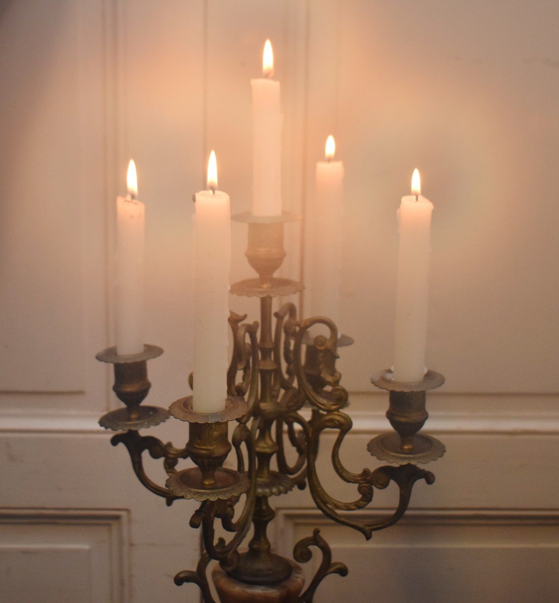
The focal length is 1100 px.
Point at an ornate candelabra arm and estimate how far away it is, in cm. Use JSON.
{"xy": [216, 476], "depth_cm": 73.6}
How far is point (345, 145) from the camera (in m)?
0.923
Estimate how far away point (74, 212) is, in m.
0.932
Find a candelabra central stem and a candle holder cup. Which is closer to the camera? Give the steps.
Candelabra central stem: at (265, 452), depth: about 81.6 cm
Candle holder cup: at (207, 452), depth: about 69.7 cm
Comparison: 69.7 < 81.6
Closer: candle holder cup
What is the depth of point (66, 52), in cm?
90.8
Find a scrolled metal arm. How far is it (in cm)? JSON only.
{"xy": [344, 427], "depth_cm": 77.7}
